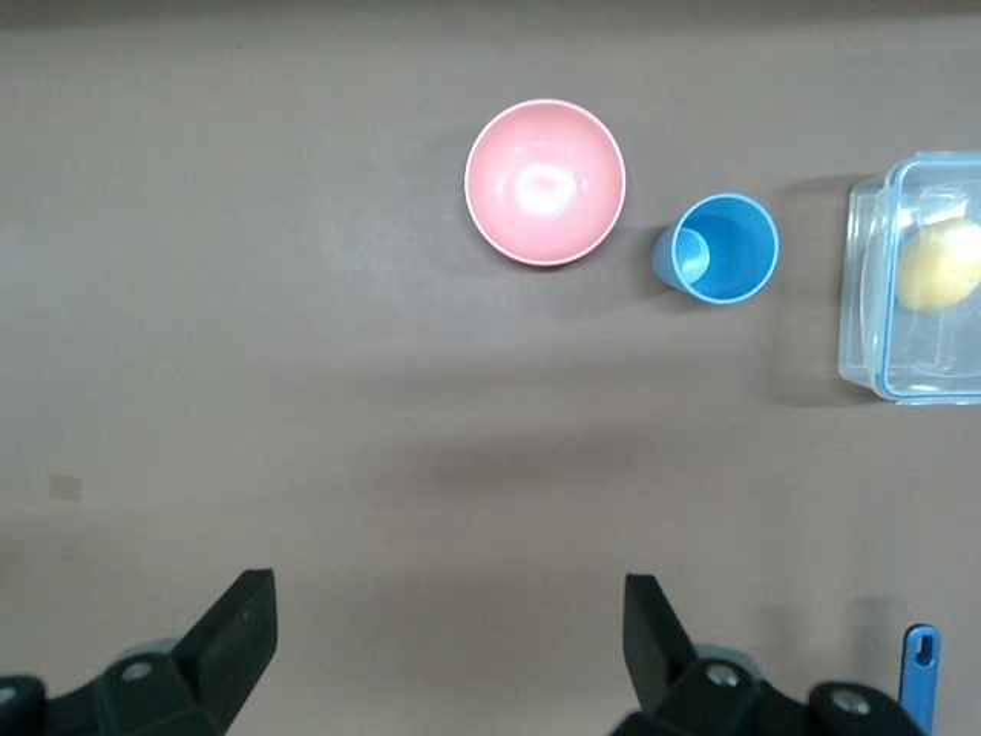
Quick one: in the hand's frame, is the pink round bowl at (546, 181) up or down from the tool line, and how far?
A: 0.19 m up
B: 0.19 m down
A: 0.19 m up
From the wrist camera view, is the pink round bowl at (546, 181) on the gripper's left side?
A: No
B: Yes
A: No
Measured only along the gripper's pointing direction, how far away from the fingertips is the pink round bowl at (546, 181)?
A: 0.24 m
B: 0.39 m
B: 0.39 m
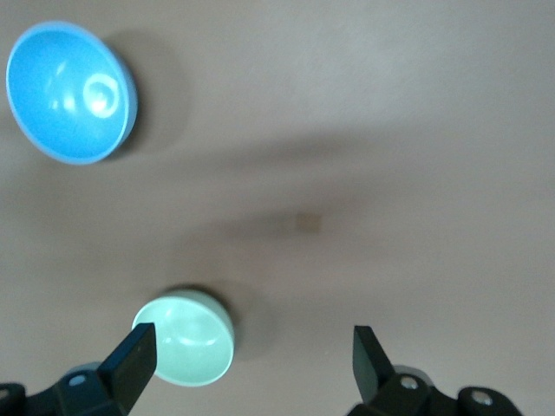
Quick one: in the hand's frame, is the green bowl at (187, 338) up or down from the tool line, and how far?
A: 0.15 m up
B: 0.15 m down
B: 0.15 m down
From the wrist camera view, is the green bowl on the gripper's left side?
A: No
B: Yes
B: Yes
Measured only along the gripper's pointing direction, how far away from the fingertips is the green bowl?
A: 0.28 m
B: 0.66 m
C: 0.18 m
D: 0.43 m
A: 0.28 m
